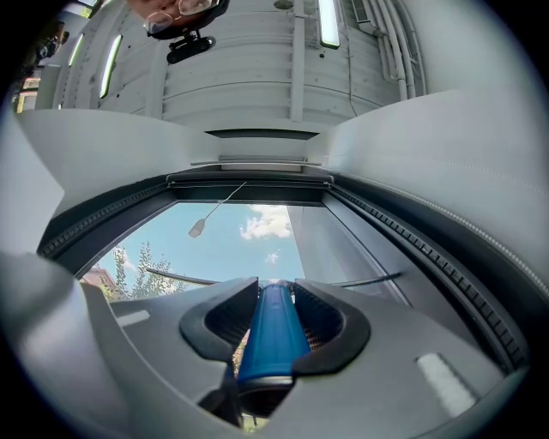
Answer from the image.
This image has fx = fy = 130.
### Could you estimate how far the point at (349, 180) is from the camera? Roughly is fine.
41cm, roughly.

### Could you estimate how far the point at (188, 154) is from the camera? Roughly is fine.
60cm, roughly.

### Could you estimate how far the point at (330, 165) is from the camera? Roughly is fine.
61cm, roughly.

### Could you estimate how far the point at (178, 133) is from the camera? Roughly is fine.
49cm, roughly.

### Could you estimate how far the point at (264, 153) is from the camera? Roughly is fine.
107cm, roughly.

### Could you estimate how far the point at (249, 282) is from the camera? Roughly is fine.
9cm, roughly.

